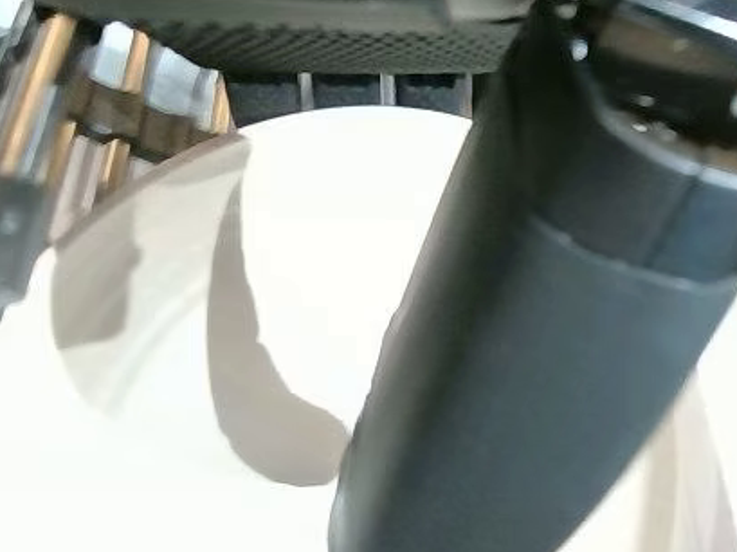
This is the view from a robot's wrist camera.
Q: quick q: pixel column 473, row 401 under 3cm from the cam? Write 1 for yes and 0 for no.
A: 0
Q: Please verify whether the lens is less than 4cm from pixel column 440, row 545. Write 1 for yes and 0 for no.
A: 0
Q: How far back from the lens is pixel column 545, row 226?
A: ~5.1cm
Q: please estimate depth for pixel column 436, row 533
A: ~7.1cm
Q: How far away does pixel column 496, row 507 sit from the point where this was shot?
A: ~6.7cm
